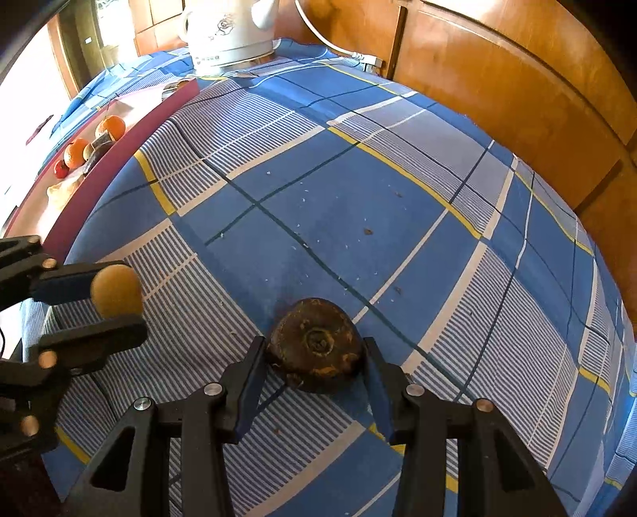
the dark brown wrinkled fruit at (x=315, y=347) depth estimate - 10.0 centimetres
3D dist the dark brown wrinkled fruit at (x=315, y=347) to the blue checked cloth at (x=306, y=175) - 12.5 centimetres
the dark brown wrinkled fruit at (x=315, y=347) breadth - 4.1 centimetres
